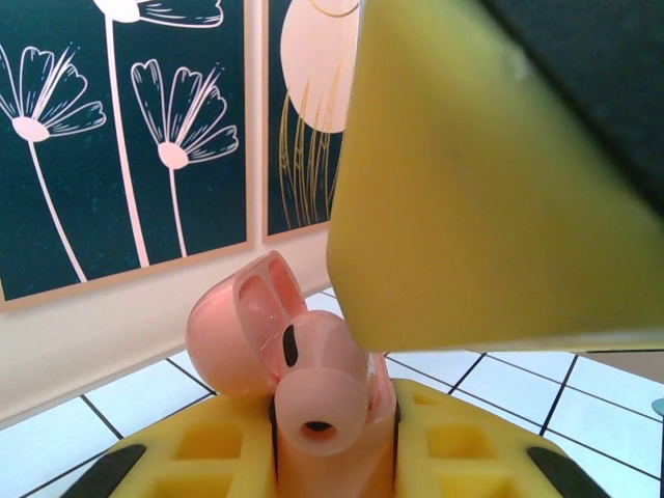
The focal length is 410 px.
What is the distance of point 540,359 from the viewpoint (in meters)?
0.557

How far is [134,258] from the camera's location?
0.499 m

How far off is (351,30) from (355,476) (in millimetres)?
767

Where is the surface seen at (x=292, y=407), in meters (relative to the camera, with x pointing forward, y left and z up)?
(0.060, 0.006, -0.023)

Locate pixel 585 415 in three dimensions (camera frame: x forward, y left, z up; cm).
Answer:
(45.2, -28.4, -18.3)

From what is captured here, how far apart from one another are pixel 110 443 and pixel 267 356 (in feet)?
1.333

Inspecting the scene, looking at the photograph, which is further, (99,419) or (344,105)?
(344,105)

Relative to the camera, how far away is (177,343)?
1.889 feet

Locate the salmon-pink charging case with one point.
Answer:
(233,332)

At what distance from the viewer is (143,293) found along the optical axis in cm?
51.8

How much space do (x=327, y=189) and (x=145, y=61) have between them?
0.375 meters

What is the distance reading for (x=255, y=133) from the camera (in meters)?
0.599

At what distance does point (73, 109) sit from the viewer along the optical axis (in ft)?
1.351

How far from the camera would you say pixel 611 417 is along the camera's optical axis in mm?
450

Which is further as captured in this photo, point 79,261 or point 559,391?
point 559,391

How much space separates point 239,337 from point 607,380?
603 millimetres

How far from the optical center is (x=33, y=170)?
398 millimetres

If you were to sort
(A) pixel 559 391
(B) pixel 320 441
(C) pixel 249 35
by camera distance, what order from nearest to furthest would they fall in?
(B) pixel 320 441
(A) pixel 559 391
(C) pixel 249 35
